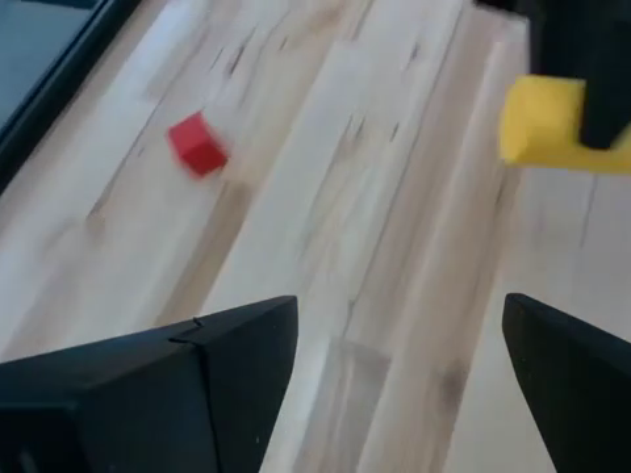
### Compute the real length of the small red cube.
approx. 4.1 centimeters

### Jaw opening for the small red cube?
approx. 2.8 centimeters

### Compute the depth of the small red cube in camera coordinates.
approx. 30.6 centimeters

